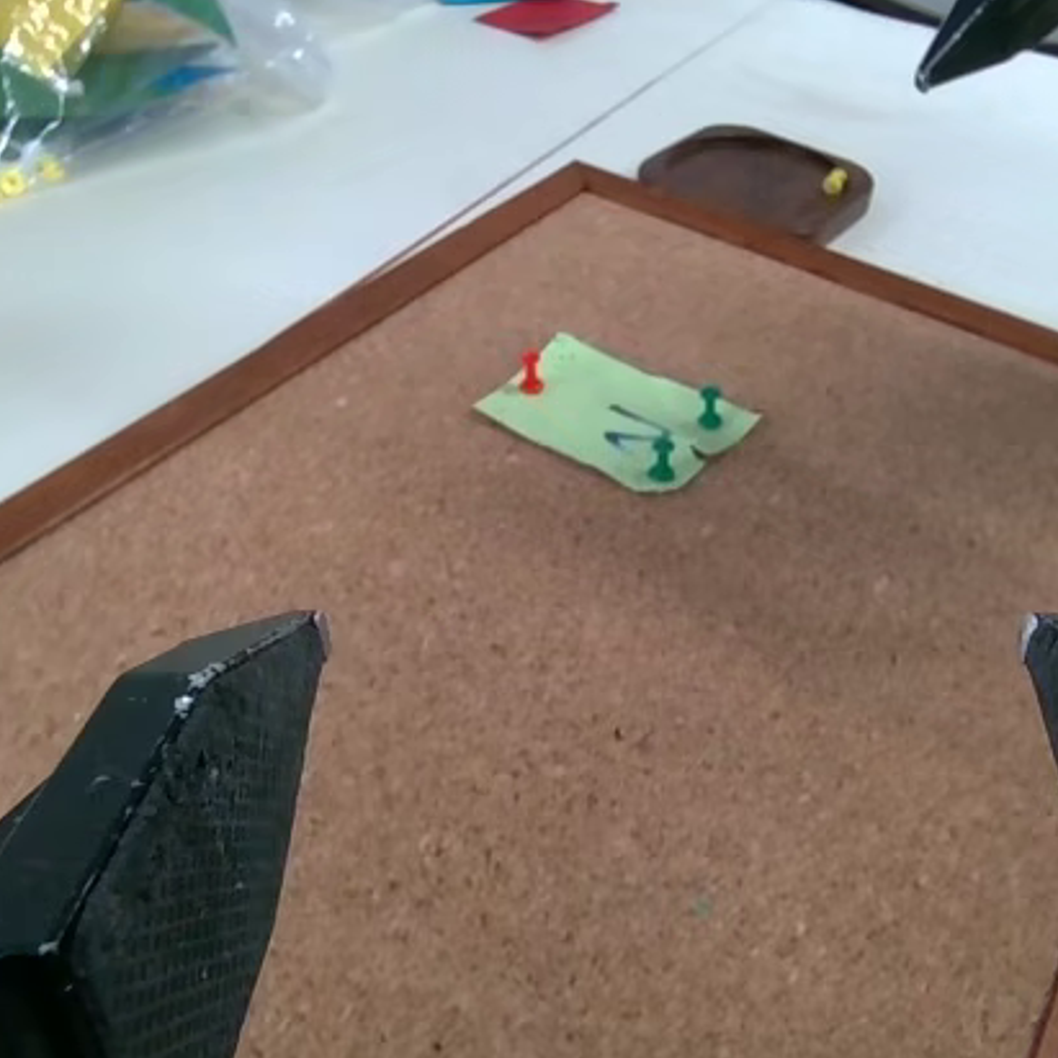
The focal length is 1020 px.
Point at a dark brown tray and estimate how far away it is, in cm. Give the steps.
Pixel: (760, 176)
Edges: (662, 149), (864, 213)
Size in the image = √((864 - 662)² + (213 - 149)²) = 212 px
Real size ≈ 9.5 cm
Distance = focal length × real size / size in the image = 1020 × 9.5 / 212 = 45.7 cm
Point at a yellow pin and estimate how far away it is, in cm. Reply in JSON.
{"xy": [835, 184], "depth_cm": 43.5}
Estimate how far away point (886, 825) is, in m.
0.221
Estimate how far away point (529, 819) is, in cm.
21.8
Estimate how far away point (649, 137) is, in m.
0.489
